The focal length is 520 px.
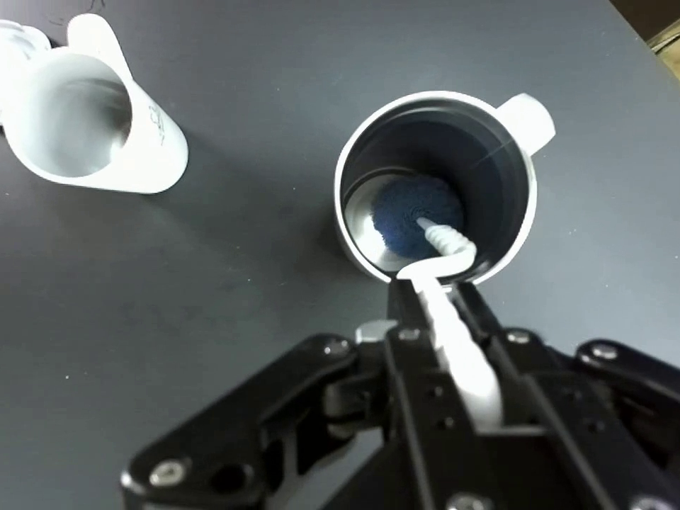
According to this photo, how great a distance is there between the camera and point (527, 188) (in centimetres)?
22.0

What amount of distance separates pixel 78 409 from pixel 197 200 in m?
0.21

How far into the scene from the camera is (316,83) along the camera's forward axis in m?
0.45

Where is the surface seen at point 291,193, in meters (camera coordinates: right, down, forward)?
(-0.042, -0.054, 0.451)

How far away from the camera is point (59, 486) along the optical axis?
0.46m

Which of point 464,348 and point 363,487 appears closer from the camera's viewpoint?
point 363,487

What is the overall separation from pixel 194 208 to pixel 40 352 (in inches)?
7.35

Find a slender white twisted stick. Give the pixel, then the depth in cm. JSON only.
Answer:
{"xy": [462, 357], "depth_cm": 12.8}

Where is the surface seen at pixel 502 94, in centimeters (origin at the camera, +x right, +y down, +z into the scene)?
(13.9, -13.8, 44.6)

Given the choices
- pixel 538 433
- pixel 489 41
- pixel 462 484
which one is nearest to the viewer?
pixel 462 484

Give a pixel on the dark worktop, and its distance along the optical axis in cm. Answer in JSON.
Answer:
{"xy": [98, 304], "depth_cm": 45.7}

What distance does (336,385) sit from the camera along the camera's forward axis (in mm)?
113

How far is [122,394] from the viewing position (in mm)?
459

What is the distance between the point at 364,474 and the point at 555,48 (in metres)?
0.45

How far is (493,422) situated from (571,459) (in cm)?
3.2

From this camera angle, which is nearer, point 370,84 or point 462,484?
point 462,484

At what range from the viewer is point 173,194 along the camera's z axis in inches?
17.85

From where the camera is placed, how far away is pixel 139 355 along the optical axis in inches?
18.01

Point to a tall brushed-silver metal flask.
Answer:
(498,198)

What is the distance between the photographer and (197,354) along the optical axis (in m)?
0.46
